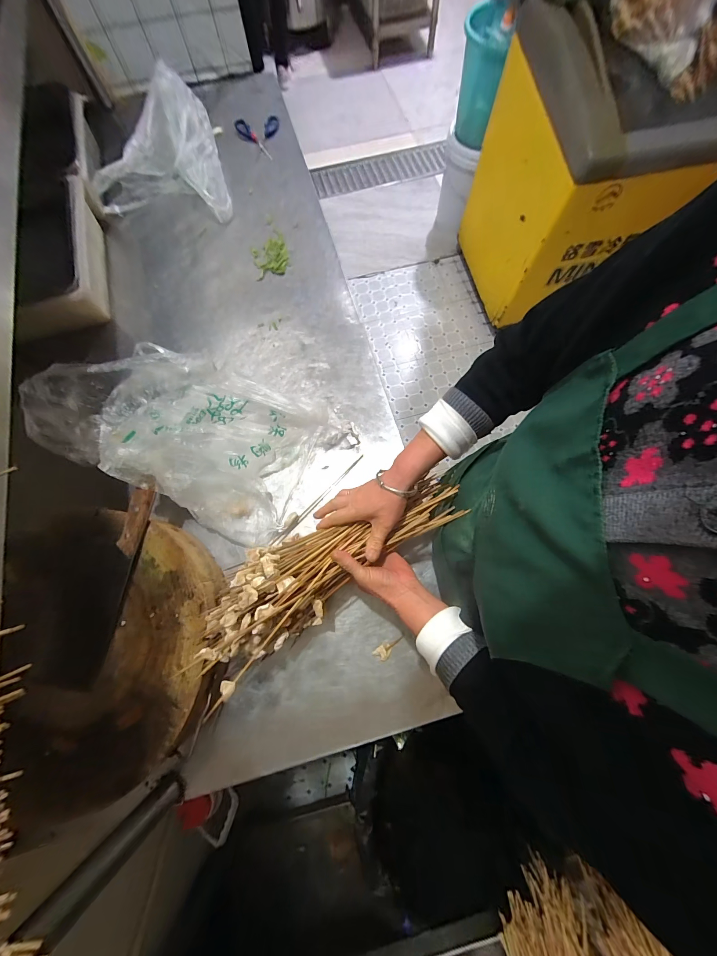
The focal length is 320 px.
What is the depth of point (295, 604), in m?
0.391
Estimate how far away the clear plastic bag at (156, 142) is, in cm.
80.8
